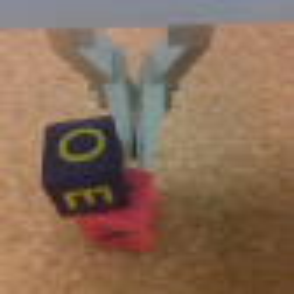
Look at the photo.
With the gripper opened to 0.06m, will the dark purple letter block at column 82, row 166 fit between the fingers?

yes

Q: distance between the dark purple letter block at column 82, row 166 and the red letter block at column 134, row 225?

0.046m

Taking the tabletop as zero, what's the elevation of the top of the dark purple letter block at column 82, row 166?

0.074m

